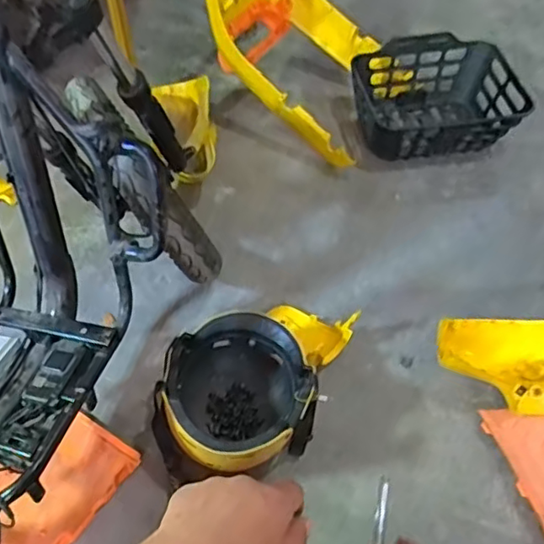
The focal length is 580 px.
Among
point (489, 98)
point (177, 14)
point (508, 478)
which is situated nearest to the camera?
point (508, 478)

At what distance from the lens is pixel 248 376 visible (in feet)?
3.092

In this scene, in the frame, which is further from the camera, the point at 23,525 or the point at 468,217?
the point at 468,217

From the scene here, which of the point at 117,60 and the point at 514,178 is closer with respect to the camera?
the point at 117,60

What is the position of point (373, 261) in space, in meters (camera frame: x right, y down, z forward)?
(0.181, -0.006, 1.184)

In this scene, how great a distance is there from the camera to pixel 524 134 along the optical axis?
1474 mm

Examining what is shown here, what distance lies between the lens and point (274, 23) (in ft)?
4.907

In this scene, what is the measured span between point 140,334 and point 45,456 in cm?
42.7

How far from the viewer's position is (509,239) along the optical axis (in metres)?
1.263

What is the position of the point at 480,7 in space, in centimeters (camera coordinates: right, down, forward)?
(50.0, -63.8, 177.7)

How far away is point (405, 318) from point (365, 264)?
0.441 ft

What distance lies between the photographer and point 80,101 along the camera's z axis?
2.894 feet

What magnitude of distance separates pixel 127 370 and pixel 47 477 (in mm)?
237

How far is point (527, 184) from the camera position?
136.4 centimetres

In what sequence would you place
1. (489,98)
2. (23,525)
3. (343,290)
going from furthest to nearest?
(489,98)
(343,290)
(23,525)

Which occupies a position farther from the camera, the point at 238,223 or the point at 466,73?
the point at 466,73

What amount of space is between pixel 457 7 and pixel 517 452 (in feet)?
4.143

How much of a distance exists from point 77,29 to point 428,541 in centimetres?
82.4

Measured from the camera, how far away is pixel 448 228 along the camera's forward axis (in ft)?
4.131

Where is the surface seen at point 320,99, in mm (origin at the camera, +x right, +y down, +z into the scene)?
(95, -383, 1534)

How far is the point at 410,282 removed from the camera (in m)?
1.153

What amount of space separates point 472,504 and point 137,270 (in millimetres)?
693

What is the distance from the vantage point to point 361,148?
1395 mm
